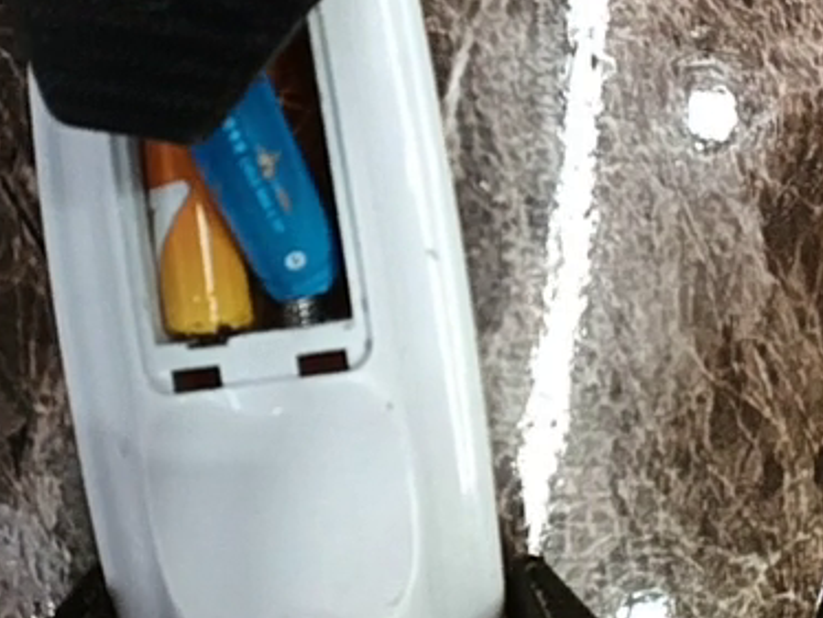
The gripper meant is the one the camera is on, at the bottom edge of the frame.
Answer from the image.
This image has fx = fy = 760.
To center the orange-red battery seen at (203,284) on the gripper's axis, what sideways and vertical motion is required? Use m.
left 0.013 m, up 0.047 m
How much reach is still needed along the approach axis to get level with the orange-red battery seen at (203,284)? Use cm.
0.6 cm
